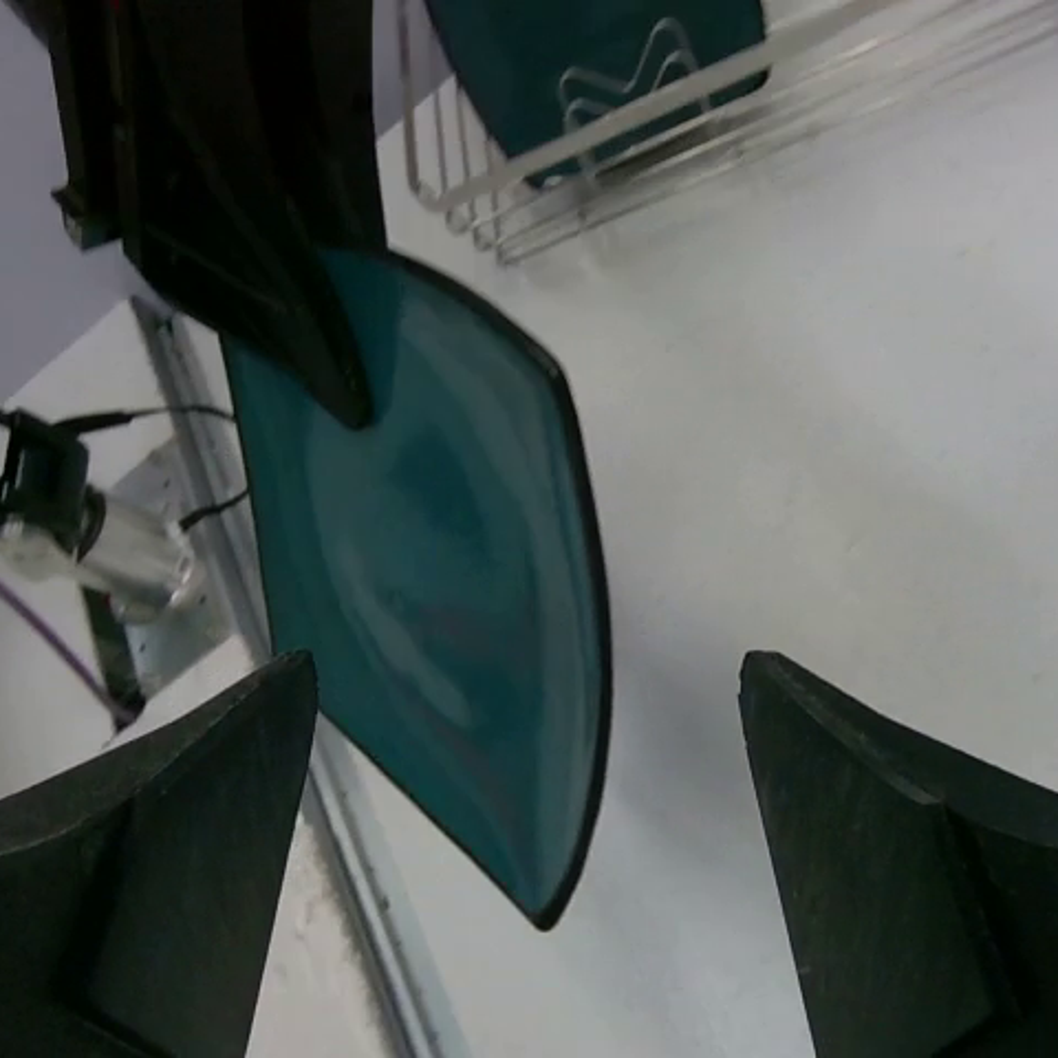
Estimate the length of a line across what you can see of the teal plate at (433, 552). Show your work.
True size ~ 18.5 cm
Edges: (380, 252), (483, 869)
Size in the image = sqrt((483 - 380)**2 + (869 - 252)**2) = 626 px
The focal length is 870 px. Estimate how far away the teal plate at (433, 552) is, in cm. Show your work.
Distance from the camera = focal length * true size / size in the image = 870 * 18.5 / 626 = 25.7 cm
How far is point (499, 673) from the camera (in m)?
0.236
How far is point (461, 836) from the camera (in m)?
0.278
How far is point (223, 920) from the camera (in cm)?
10.4
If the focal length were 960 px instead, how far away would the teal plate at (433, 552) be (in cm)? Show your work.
Distance from the camera = focal length * true size / size in the image = 960 * 18.5 / 626 = 28.4 cm
